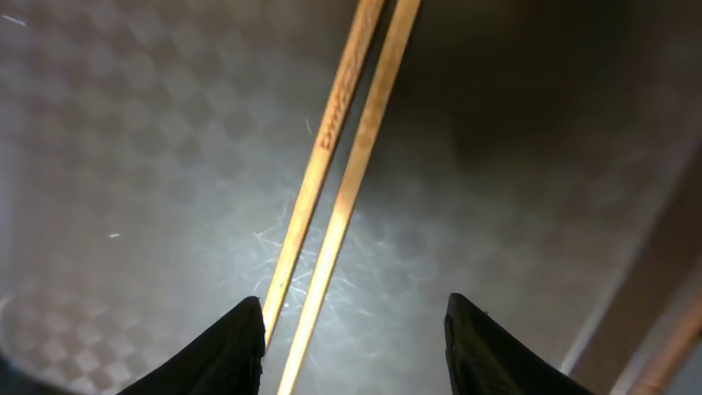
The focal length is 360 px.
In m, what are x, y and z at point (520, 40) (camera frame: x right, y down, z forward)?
(0.061, -0.055, 0.124)

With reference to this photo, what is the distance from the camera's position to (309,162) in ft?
0.460

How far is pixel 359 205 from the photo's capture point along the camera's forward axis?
0.474 ft

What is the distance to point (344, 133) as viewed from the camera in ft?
0.453

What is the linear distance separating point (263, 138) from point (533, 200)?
0.355ft

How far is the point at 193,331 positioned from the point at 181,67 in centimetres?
11.9

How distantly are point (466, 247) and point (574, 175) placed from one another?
0.158ft

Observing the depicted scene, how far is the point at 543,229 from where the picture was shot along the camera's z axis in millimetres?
139

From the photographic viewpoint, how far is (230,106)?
0.141m

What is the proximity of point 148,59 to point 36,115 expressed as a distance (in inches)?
2.30

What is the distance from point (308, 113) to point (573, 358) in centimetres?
15.1

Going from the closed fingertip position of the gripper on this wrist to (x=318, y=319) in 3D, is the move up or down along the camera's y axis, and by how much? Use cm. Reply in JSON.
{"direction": "down", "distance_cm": 2.1}

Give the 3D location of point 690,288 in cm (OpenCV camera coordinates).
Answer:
(13.4, 3.6, 13.8)

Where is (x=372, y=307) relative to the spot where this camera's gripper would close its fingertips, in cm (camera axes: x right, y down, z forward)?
(1.1, 1.4, 6.0)

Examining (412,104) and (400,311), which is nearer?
(412,104)

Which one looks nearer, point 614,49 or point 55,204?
point 614,49

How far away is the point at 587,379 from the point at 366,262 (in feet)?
0.354

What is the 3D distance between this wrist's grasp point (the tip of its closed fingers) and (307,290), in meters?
0.064

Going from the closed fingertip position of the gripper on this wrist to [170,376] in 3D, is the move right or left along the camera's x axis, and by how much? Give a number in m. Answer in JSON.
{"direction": "left", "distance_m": 0.028}

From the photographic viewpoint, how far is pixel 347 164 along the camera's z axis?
0.141 metres

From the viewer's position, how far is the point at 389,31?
127mm

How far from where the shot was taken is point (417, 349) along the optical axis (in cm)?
15.8

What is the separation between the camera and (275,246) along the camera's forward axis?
6.00 inches

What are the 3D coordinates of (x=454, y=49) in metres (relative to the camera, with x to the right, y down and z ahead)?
(0.038, -0.052, 0.127)
